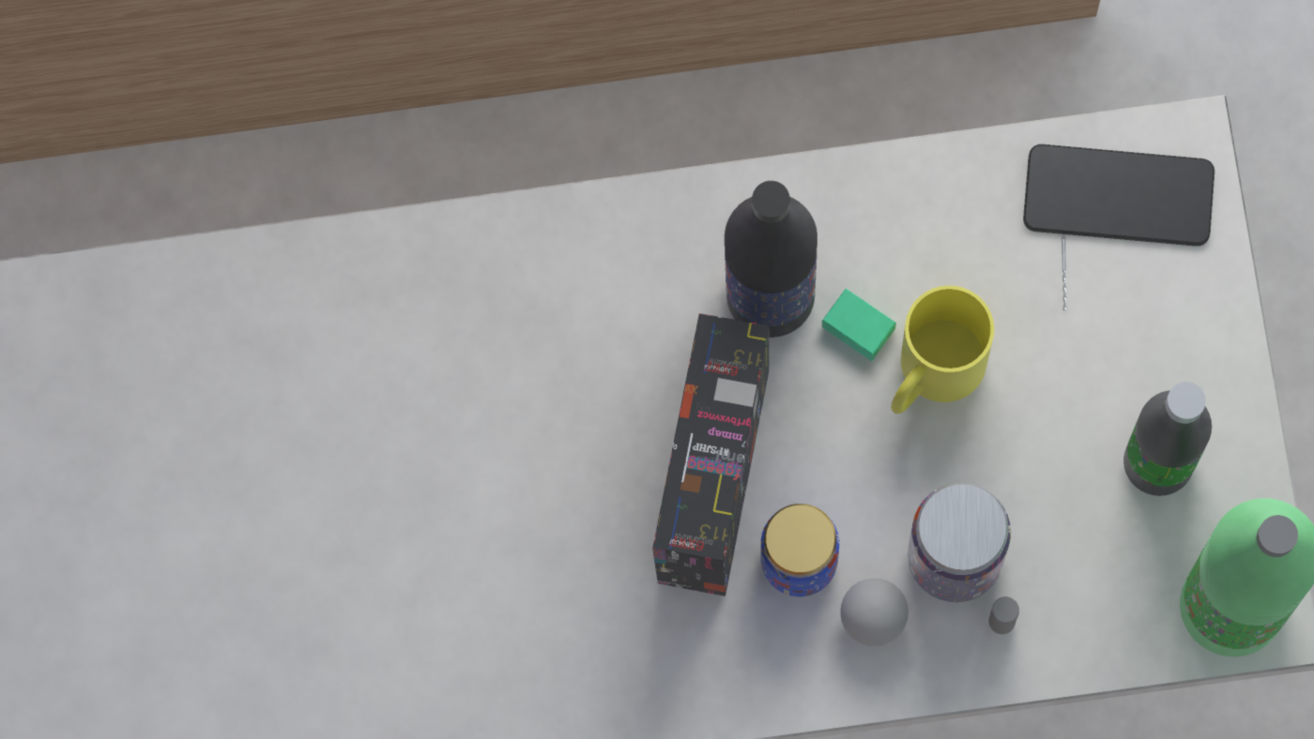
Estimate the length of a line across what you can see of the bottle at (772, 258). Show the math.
Actual size ≈ 7.4 cm
Edges: (725, 258), (816, 258)
Size in pixels = 816 - 725 = 91 px
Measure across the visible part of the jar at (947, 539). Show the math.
Actual size ≈ 7.8 cm
Edges: (911, 530), (1005, 554)
Size in pixels = √((1005 - 911)² + (554 - 530)²) = 97 px
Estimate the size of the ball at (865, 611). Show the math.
Actual size ≈ 5.6 cm
Edges: (840, 611), (908, 611)
Size in pixels = 908 - 840 = 68 px
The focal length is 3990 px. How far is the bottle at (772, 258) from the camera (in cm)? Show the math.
Depth = focal length · actual size / size in pixels = 3990 · 7.4 / 91 = 324.5 cm
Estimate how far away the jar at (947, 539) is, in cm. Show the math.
Depth = focal length · actual size / size in pixels = 3990 · 7.8 / 97 = 320.8 cm
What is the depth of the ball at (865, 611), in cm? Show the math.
Depth = focal length · actual size / size in pixels = 3990 · 5.6 / 68 = 328.6 cm
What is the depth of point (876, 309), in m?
3.39
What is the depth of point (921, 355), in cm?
339.9
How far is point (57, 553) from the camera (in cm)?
338.4
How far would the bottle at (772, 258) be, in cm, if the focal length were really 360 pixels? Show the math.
Depth = focal length · actual size / size in pixels = 360 · 7.4 / 91 = 29.3 cm
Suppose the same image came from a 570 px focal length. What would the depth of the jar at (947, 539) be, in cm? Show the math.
Depth = focal length · actual size / size in pixels = 570 · 7.8 / 97 = 45.8 cm
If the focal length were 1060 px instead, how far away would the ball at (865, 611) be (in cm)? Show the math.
Depth = focal length · actual size / size in pixels = 1060 · 5.6 / 68 = 87.3 cm
